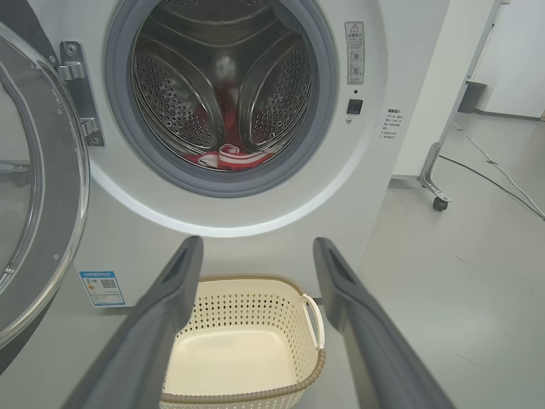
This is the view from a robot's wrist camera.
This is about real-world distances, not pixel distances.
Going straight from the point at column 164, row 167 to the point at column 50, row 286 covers 248 mm.
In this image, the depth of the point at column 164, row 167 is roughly 440 mm.
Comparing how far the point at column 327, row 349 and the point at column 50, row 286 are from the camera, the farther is the point at column 327, row 349.
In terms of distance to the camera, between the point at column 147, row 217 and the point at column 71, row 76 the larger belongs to the point at column 147, row 217.
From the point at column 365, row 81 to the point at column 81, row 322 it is 708 mm.
